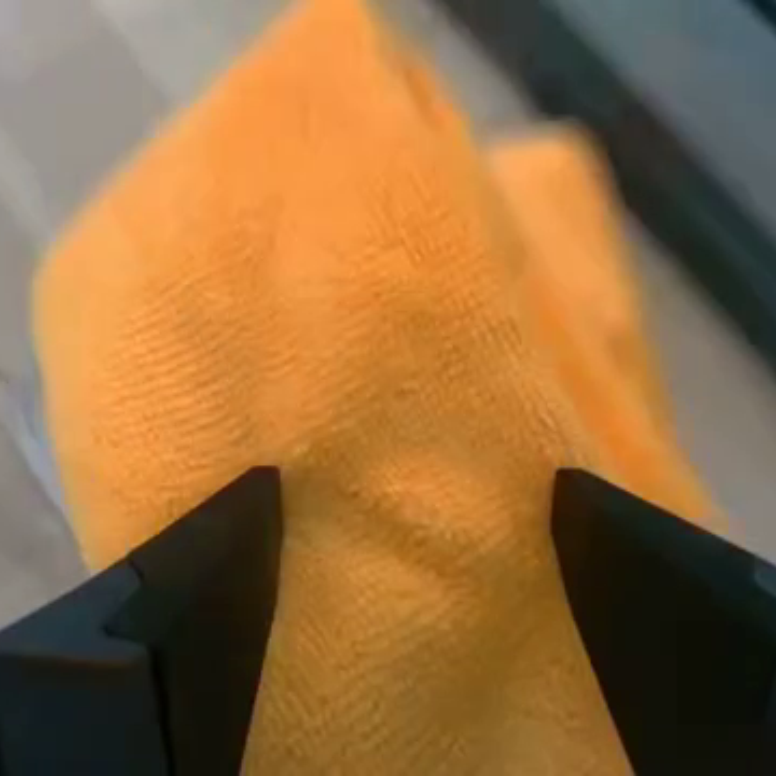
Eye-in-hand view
What lateral correction lines the TCP up with the orange towel at pixel (x=322, y=324)? I need it in millimeters. 18mm left, approximately.
What vertical jog, in the gripper's frame, puts the fingertips in line with the orange towel at pixel (x=322, y=324)? I need it in millimeters. Roughly 25mm up.
What's the approach-axis offset to the orange towel at pixel (x=322, y=324) from the fingertips? I need it in millimeters. 16mm from the fingertips.
